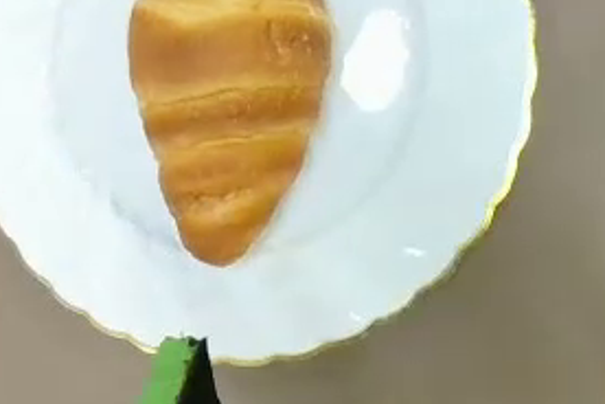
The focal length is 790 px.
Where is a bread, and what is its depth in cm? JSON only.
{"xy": [229, 20], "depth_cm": 24.7}
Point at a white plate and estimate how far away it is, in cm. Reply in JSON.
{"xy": [419, 137], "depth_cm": 28.0}
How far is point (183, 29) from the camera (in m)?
0.247
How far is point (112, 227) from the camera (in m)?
0.289
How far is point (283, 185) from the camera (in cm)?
27.4
